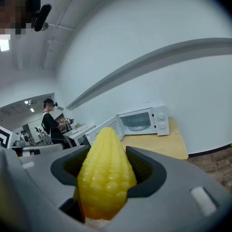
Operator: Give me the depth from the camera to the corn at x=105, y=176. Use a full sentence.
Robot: The scene depth at the corn at x=105, y=176 is 5.6 centimeters.
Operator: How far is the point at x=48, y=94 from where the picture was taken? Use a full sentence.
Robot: Seen from the camera, the point at x=48, y=94 lies at a depth of 162.8 centimeters.
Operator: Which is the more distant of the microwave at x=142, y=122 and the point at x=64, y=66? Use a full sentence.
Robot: Seen from the camera, of the microwave at x=142, y=122 and the point at x=64, y=66 the further one is the point at x=64, y=66.
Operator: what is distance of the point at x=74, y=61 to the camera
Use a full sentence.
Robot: In camera coordinates, the point at x=74, y=61 has a depth of 104.9 centimeters.
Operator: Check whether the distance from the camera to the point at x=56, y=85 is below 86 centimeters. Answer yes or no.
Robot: no
